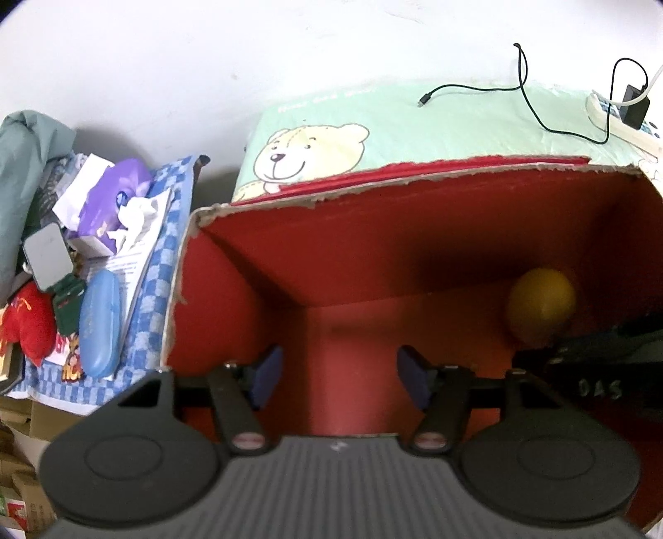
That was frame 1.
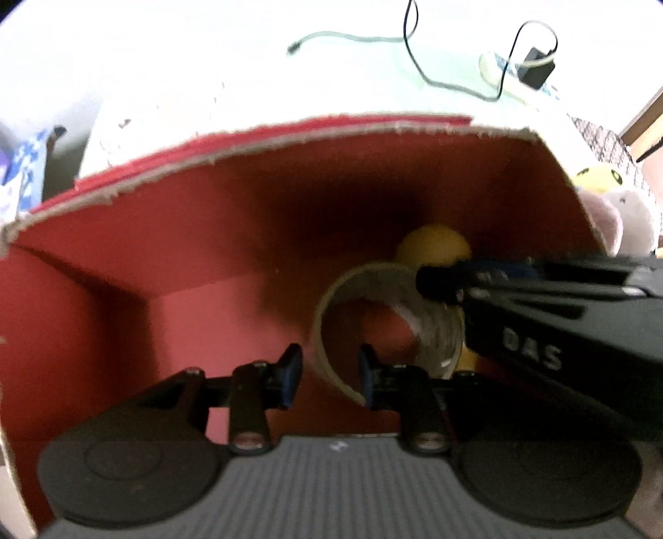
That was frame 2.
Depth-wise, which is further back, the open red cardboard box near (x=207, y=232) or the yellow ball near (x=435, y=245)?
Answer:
the yellow ball
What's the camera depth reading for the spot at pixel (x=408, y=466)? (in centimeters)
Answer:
5.2 centimeters
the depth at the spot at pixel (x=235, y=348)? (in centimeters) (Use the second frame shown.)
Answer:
19.5 centimeters
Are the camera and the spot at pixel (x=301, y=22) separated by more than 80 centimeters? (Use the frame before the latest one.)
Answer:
no
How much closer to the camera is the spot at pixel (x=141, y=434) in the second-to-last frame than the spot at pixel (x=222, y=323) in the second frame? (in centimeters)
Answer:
14.8 centimeters
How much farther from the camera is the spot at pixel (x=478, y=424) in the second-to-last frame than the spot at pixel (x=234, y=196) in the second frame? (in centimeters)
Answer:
5.3 centimeters
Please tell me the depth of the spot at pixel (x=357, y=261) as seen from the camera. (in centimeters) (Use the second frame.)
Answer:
23.2 centimeters
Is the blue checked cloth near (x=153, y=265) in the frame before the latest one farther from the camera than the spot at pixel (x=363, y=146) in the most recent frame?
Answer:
yes
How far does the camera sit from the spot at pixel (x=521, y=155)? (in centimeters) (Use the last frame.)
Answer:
15.7 centimeters
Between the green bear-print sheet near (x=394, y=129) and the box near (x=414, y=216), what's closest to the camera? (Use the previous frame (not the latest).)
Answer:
the box
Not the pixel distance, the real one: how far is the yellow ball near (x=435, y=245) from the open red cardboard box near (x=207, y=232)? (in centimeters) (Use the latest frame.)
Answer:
13.8 centimeters
